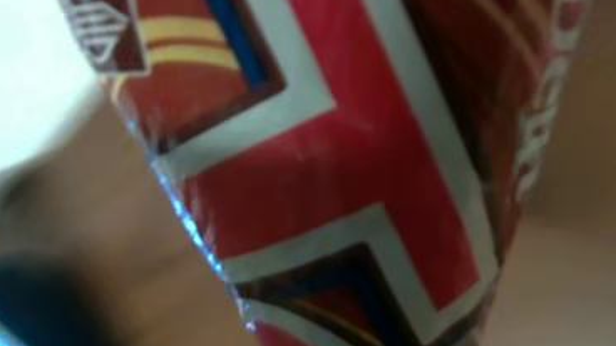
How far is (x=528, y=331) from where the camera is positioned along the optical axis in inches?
8.68

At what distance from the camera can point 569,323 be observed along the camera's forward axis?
21.1 cm

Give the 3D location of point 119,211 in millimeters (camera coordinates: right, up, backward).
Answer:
(-114, -24, -351)

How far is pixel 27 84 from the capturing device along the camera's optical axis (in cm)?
31.4

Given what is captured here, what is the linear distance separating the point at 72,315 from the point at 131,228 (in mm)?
67

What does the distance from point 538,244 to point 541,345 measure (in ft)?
0.143

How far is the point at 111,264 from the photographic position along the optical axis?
35.7cm

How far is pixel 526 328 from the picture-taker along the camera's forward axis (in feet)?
0.725

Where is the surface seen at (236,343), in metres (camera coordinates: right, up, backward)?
(-0.039, -0.096, -0.307)

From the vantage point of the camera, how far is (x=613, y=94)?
0.199 metres

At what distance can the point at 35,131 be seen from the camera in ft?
1.157

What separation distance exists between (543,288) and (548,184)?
4.4 cm

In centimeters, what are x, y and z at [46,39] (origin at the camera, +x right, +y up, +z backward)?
(-12.7, 6.6, -29.1)

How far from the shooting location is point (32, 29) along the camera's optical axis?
281mm

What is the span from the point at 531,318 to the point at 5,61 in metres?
0.279

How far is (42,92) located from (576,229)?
288mm

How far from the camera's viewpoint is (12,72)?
0.300 m
